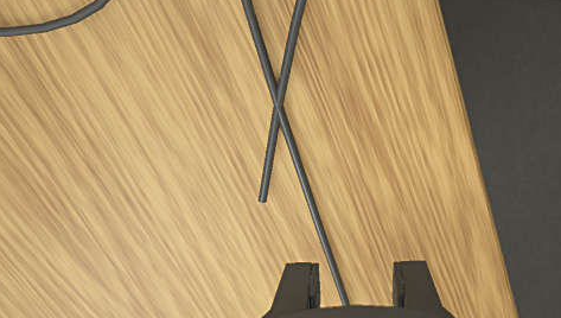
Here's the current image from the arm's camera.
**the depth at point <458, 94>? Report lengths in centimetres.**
Measured from the camera, point <458, 94> is 22.3 cm away.

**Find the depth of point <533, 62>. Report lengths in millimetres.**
The z-distance from the camera to point <533, 62> is 948 mm.

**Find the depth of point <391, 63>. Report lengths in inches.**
The camera sees point <391, 63> at a depth of 8.7 in.

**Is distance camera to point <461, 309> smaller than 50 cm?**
Yes.

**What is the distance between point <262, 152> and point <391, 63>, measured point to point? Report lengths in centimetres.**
A straight line from point <262, 152> to point <391, 63> would be 7.7 cm long.

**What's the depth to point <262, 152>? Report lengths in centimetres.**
The estimated depth of point <262, 152> from the camera is 24.6 cm.

